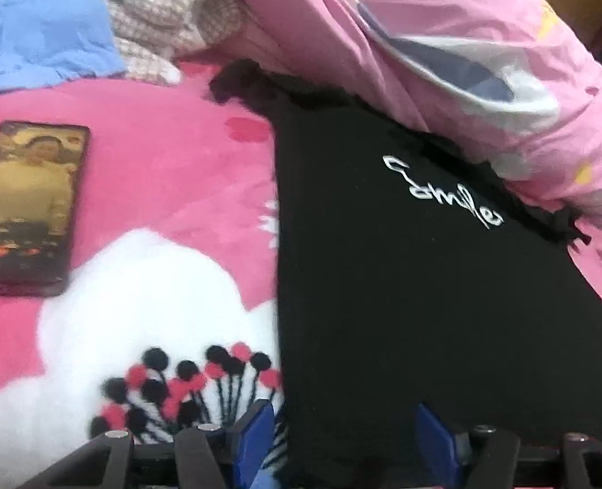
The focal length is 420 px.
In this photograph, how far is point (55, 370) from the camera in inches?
5.74

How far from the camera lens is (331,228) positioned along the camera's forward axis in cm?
31.1

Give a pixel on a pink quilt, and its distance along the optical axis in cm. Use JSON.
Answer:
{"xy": [454, 53], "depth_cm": 51.5}

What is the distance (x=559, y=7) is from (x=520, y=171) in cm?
228.4

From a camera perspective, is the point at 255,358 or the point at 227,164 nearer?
the point at 255,358

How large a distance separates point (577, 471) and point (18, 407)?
0.599ft

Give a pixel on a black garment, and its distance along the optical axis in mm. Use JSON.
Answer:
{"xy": [414, 291], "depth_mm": 293}

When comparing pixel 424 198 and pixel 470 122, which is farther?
pixel 470 122

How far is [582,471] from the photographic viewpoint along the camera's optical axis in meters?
0.062

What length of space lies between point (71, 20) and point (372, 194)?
1.268ft

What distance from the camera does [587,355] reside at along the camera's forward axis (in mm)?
333

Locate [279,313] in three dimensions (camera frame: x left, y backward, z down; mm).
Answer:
(11, -221, 36)

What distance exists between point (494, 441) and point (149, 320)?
0.151 meters

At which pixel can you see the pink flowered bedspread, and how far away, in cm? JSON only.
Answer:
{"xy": [160, 188], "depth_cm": 26.4}

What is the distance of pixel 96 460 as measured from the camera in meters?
0.079

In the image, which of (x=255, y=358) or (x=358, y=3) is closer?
(x=255, y=358)

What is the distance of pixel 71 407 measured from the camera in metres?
0.140

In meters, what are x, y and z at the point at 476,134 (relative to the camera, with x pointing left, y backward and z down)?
(-0.253, -0.577, -0.171)

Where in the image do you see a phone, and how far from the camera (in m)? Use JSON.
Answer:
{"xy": [12, 208], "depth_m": 0.190}

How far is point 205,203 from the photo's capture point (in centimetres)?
26.8

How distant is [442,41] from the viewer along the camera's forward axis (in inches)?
20.06
